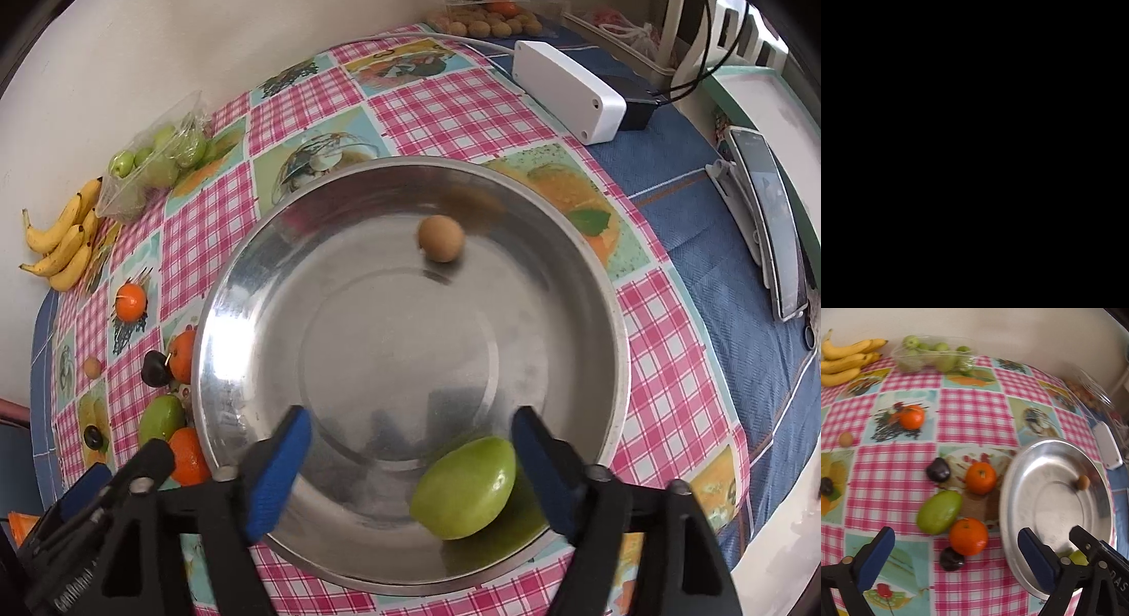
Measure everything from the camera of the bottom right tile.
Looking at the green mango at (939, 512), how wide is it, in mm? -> Approximately 36 mm
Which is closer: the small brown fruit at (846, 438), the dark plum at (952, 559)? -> The dark plum
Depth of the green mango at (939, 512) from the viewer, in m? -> Approximately 0.15 m
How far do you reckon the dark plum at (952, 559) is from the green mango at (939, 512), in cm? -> Approximately 5 cm
